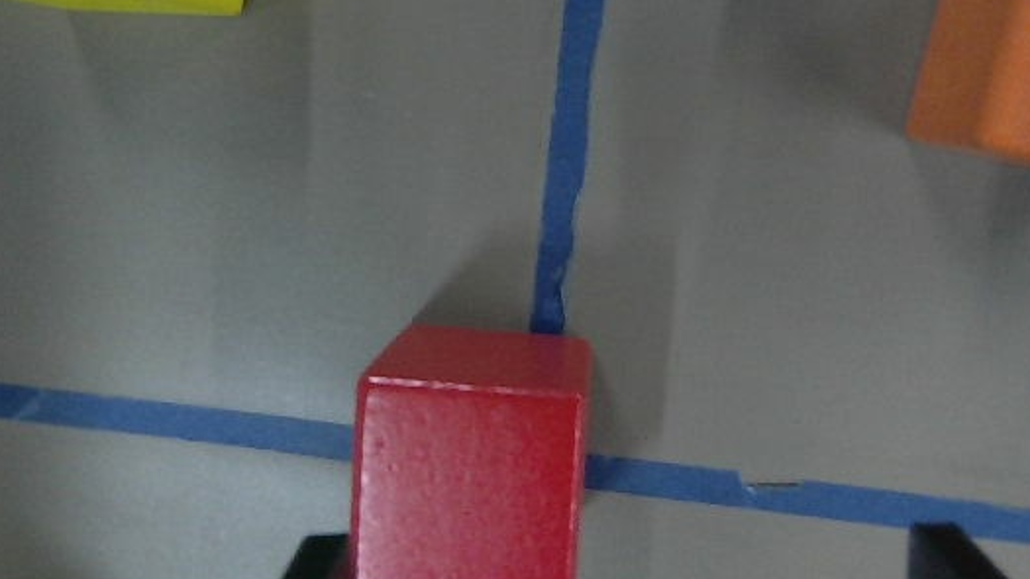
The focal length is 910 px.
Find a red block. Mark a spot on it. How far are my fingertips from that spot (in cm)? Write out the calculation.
Where the fingertips would meet: pixel (624, 548), depth ≈ 16.0 cm
Red block: pixel (471, 417), depth ≈ 19.3 cm
Ahead = object depth − fingertip depth = 19.3 − 16.0 = 3.3 cm
Right of the fingertips ≈ -3.0 cm
Down from the fingertips ≈ -1.6 cm
Distance = √(ahead² + right² + down²) = √(3.3² + (-3.0)² + (-1.6)²) = 4.7 cm
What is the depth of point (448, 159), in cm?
23.4
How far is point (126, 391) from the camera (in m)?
0.246
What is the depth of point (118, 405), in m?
0.246
